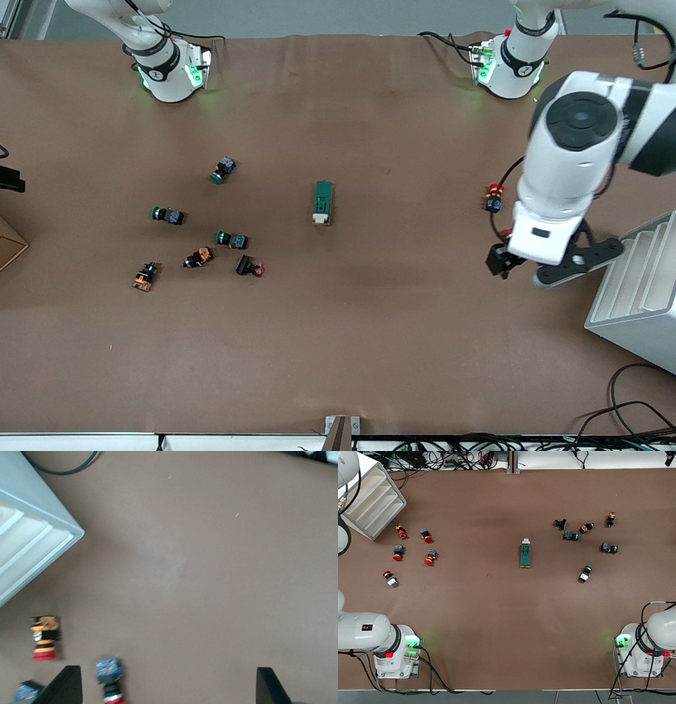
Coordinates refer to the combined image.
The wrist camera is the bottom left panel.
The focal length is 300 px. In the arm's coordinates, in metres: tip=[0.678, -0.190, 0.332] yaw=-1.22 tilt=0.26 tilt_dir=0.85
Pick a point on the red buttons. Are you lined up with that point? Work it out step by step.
Red buttons: pixel (111, 679)
Spot straight below the gripper: (207, 635)
Error right in the image ≈ -0.160 m
Error up in the image ≈ -0.069 m
Image right, in the arm's axes = (cos(yaw), sin(yaw)) = (cos(-1.22), sin(-1.22)) = (0.344, -0.939)
Image up, in the arm's axes = (-sin(yaw), cos(yaw)) = (0.939, 0.344)
Move = error right × image right + error up × image up = -0.160 × (0.344, -0.939) + (-0.069) × (0.939, 0.344) = (-0.120, 0.127) m
Target = tip + move = (0.678, -0.190) + (-0.120, 0.127) = (0.558, -0.063) m
Length of the move = √((-0.120)² + 0.127²) = 0.175 m
Lined up (within 0.02 m)? 0.175 ≥ 0.02, so no
